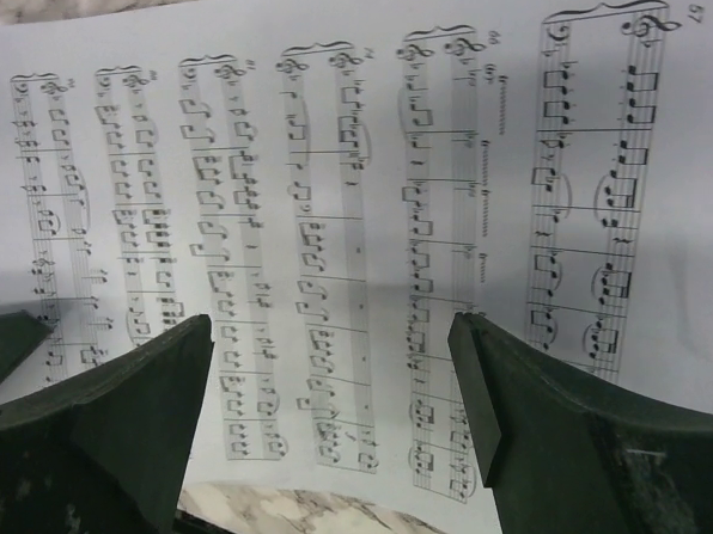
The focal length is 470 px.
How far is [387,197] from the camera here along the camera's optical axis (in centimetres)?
16.4

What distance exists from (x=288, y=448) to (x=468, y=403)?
0.401 ft

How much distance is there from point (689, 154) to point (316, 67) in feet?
0.378

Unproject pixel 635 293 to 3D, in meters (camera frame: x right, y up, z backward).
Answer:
(0.082, -0.008, -0.138)

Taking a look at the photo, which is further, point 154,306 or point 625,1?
point 154,306

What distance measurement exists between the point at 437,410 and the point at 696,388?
3.33 inches

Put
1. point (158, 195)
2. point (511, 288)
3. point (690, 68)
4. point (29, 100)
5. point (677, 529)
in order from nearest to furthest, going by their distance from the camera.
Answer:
point (677, 529)
point (690, 68)
point (511, 288)
point (158, 195)
point (29, 100)

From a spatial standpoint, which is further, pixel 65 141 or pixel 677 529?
pixel 65 141

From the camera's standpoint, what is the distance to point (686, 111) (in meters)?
0.119

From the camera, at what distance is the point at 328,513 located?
23.0 centimetres

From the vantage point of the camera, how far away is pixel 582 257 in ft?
0.464

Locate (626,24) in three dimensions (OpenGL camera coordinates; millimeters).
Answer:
(69, 62, -119)

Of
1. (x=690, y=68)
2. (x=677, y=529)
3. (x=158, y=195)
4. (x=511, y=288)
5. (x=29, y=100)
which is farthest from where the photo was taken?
(x=29, y=100)

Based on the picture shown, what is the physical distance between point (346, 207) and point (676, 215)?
102 millimetres

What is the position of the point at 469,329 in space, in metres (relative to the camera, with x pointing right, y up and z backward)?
(0.032, -0.018, -0.133)

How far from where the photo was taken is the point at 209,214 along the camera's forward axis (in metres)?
0.204

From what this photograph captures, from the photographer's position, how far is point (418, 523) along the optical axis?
0.674 feet

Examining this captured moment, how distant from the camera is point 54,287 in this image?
25.6 cm

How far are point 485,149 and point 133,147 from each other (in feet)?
0.520

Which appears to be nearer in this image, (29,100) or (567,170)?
(567,170)

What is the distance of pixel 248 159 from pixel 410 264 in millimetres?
77

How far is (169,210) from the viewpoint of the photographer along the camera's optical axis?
0.703 ft

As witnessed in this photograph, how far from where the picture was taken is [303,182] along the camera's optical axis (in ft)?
0.582
